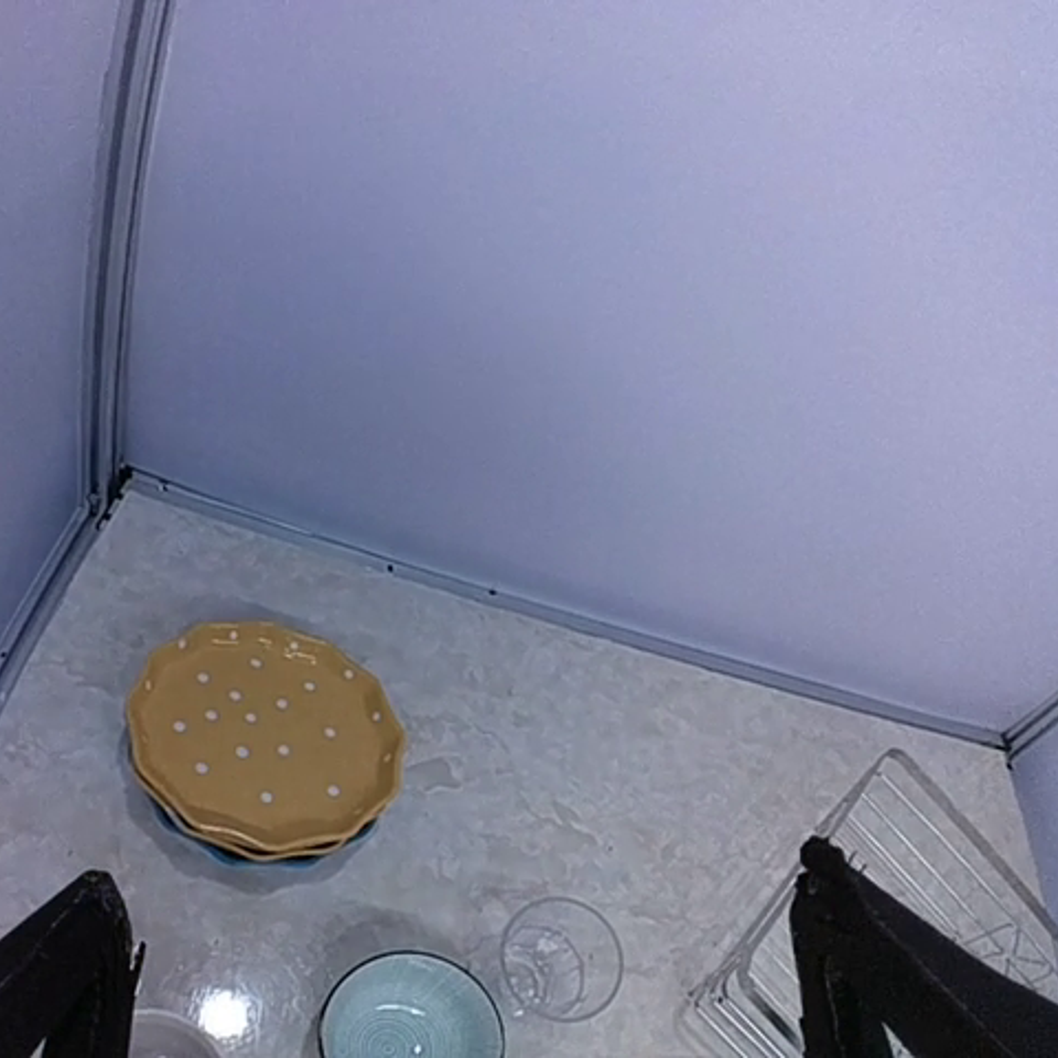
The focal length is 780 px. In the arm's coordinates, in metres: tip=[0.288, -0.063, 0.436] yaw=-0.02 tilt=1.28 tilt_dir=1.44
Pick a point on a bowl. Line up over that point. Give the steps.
Bowl: at (406, 1003)
Going straight down, the gripper lands: below the image
Gap right in the image: about 0.103 m
Gap up in the image: about 0.069 m
Image right, in the arm's axes = (cos(yaw), sin(yaw)) = (cos(-0.02), sin(-0.02)) = (1.000, -0.020)
Image up, in the arm's axes = (-sin(yaw), cos(yaw)) = (0.020, 1.000)
Move = gap right * image right + gap up * image up = 0.103 * (1.000, -0.020) + 0.069 * (0.020, 1.000) = (0.104, 0.067) m
Goal = tip + move = (0.288, -0.063) + (0.104, 0.067) = (0.392, 0.004) m
Distance to move = sqrt(0.104^2 + 0.067^2) = 0.124 m
Lined up to begin with (within 0.02 m)? 0.124 >= 0.02, so no
